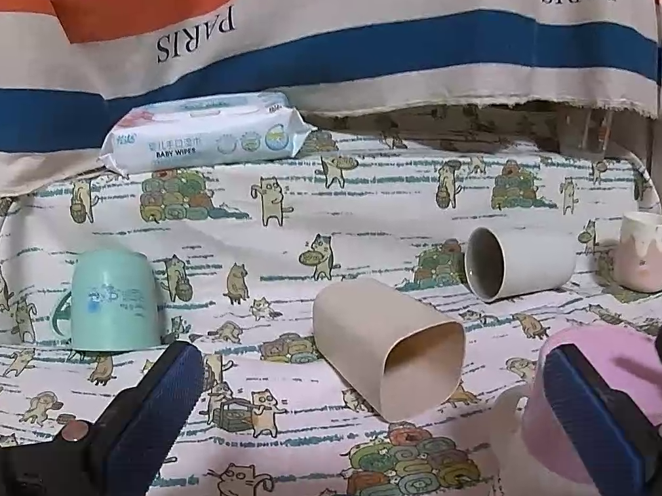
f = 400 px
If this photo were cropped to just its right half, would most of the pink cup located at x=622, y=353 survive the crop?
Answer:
yes
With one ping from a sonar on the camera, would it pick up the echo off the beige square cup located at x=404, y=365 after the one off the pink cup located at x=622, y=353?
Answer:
yes
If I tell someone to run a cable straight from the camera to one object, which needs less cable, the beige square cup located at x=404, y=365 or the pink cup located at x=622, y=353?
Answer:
the pink cup
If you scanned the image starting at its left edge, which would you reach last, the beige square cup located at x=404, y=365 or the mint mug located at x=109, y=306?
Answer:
the beige square cup
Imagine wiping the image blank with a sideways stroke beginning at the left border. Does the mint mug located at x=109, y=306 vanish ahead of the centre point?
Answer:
yes
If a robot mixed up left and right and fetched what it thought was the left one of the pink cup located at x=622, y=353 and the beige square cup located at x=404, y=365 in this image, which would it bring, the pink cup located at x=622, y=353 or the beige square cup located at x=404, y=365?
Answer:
the pink cup
